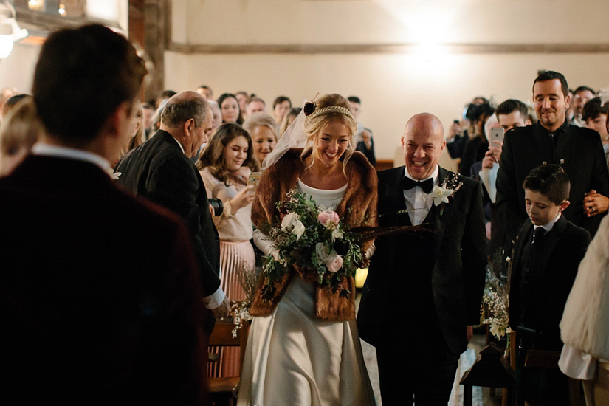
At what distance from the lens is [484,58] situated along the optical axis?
1593 centimetres

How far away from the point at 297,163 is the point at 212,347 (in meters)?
1.14

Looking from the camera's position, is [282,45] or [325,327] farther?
[282,45]

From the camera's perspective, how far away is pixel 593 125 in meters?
6.50

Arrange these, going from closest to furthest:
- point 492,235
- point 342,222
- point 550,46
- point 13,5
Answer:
1. point 342,222
2. point 492,235
3. point 13,5
4. point 550,46

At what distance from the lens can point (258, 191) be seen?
380 centimetres

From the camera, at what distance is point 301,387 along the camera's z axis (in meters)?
3.53

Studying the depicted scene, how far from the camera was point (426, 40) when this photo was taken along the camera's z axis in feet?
52.4

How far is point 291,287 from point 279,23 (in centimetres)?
1315

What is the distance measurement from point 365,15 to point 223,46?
9.59 feet

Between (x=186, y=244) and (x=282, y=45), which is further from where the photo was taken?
(x=282, y=45)

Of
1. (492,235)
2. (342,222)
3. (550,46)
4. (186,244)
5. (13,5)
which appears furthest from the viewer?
(550,46)

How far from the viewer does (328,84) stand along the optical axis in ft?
53.3

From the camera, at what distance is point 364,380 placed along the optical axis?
11.9 feet

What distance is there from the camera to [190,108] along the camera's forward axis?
3.74 m

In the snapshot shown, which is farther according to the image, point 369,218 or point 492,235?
point 492,235

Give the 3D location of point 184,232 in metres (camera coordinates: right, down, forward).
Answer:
(-0.23, 0.05, 1.50)

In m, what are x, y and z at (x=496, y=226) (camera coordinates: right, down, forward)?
(1.33, 0.16, 5.61)

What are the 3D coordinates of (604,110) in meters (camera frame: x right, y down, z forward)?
(2.37, -0.73, 6.42)

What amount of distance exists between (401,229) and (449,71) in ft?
42.9

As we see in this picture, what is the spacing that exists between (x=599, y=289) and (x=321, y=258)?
1.18m

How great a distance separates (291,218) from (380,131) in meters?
13.0

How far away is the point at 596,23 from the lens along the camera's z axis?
15613mm
